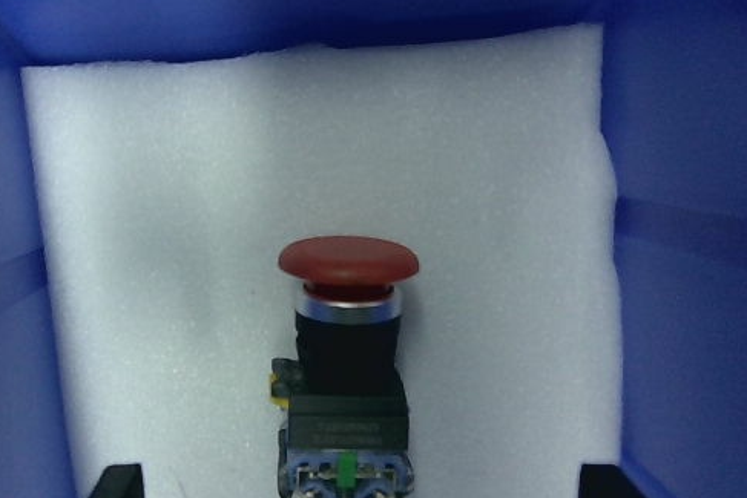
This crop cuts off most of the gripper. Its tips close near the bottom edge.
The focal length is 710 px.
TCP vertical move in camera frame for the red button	up
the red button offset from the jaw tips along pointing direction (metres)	0.03
